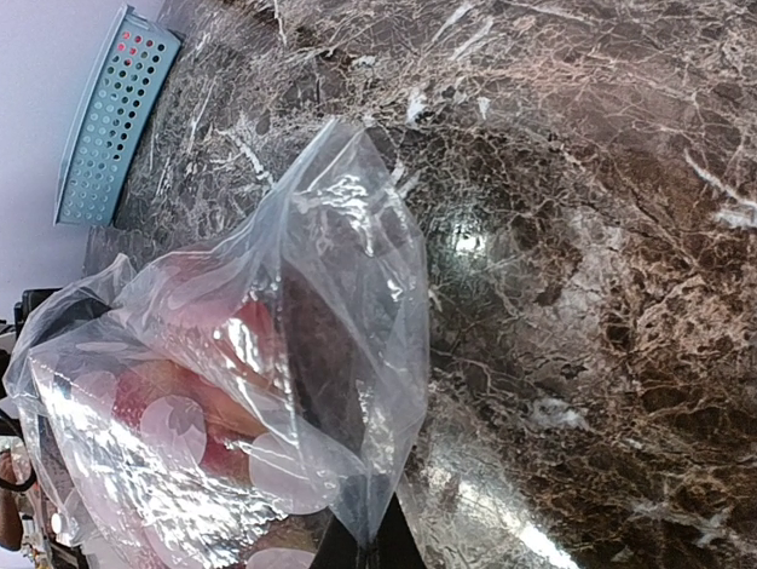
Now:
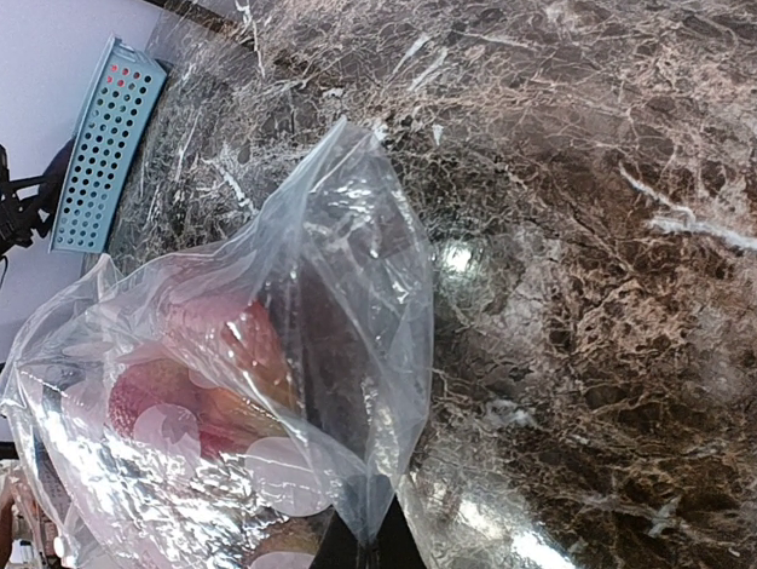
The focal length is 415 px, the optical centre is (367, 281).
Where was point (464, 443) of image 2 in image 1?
[507, 444]
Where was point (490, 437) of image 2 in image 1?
[536, 438]
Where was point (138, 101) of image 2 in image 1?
[150, 69]
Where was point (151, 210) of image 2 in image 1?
[161, 183]
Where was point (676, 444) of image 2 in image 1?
[732, 452]
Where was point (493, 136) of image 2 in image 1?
[547, 112]
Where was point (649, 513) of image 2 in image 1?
[699, 523]
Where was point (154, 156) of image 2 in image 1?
[164, 128]
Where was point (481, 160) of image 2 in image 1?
[534, 137]
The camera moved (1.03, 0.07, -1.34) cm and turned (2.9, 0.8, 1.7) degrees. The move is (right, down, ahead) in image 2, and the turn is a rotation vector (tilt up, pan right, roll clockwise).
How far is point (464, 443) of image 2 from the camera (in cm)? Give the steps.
In image 1: (507, 444)
Lens distortion: too large to triangulate
Depth by eye ~ 12.3 cm
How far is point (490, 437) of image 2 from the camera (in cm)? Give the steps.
In image 1: (536, 438)
Lens distortion: too large to triangulate
Depth by eye ~ 11.8 cm
